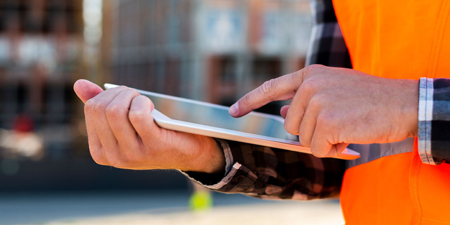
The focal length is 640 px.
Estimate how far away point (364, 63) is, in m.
0.578
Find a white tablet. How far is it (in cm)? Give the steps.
Pixel: (225, 123)
Edge pixels: (104, 85), (358, 155)
Span in pixels = √((358 − 104)² + (155 − 85)²) = 263 px
Actual span ≈ 23.5 cm
Depth = focal length × actual span ÷ span in pixels = 640 × 23.5 ÷ 263 = 57.2 cm
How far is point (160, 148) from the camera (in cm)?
48.9
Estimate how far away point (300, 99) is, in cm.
47.1
